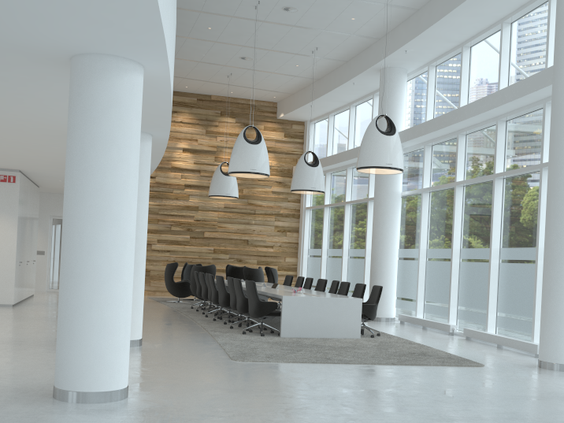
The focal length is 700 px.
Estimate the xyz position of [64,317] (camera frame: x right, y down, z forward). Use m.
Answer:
(-1.94, 0.95, 6.25)

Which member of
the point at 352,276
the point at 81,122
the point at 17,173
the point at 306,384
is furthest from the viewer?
the point at 352,276

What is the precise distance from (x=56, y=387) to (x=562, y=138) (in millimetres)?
7482

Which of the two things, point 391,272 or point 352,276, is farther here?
point 352,276

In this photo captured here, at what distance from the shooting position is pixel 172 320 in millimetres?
14299

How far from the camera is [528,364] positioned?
10140 millimetres

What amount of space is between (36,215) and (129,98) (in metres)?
14.3

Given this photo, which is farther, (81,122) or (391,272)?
(391,272)

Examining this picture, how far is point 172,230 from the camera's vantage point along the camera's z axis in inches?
902

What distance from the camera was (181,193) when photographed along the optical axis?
908 inches

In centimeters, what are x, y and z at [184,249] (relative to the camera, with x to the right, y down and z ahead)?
(-319, 125, 2297)

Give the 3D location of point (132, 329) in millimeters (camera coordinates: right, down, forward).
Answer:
(-2144, 1699, 10000)

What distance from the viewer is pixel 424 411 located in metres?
6.43

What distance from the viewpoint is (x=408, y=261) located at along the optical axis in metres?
17.1

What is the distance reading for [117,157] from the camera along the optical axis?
6.35 metres

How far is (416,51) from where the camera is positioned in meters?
15.8

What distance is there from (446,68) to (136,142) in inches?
435

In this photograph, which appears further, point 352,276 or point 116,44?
point 352,276

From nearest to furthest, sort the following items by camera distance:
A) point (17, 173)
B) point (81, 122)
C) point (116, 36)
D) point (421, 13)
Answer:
point (116, 36) → point (81, 122) → point (421, 13) → point (17, 173)

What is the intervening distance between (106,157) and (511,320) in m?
8.79

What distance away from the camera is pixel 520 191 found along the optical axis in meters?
12.6

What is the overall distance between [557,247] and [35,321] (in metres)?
9.09

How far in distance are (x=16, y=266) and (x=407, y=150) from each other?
379 inches
